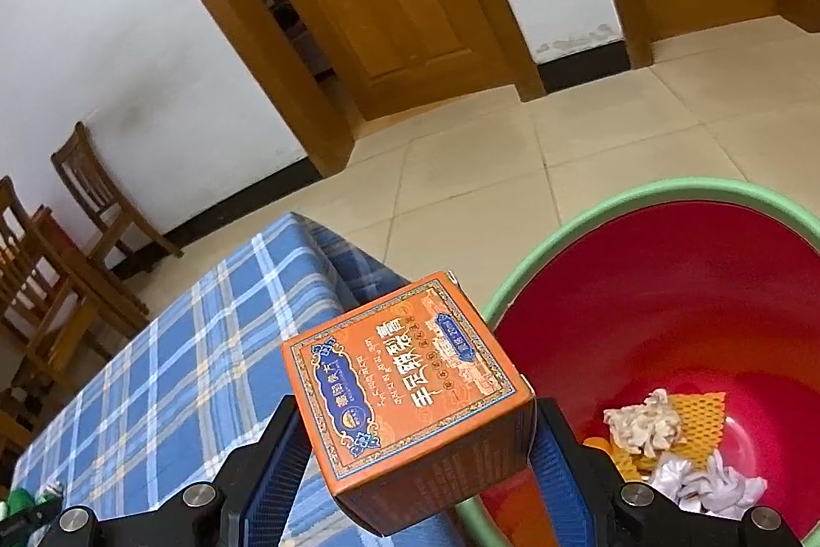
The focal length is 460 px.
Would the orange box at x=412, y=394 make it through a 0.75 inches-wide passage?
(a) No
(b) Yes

a

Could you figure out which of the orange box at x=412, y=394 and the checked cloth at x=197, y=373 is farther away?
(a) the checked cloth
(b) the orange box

a

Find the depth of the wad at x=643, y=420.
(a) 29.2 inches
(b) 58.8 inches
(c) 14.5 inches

c

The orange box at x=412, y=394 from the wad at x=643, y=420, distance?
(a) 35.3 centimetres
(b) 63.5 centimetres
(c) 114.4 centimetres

a

